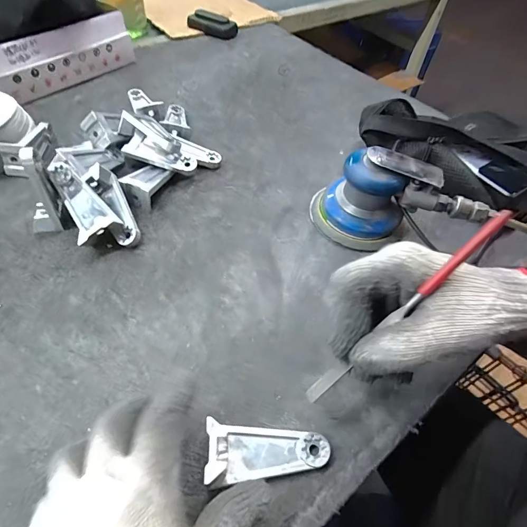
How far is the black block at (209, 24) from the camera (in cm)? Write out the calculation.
Opposite edges: (187, 16), (237, 33)
True span ≈ 11.3 cm
Span in pixels = √((237 - 187)² + (33 - 16)²) = 53 px
Focal length ≈ 350 px
Distance = focal length × true span / span in pixels = 350 × 11.3 / 53 = 74.6 cm
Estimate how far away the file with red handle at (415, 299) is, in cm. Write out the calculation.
Opposite edges: (307, 399), (510, 211)
True span ≈ 18.4 cm
Span in pixels = √((510 - 307)² + (399 - 211)²) = 277 px
Distance = focal length × true span / span in pixels = 350 × 18.4 / 277 = 23.2 cm
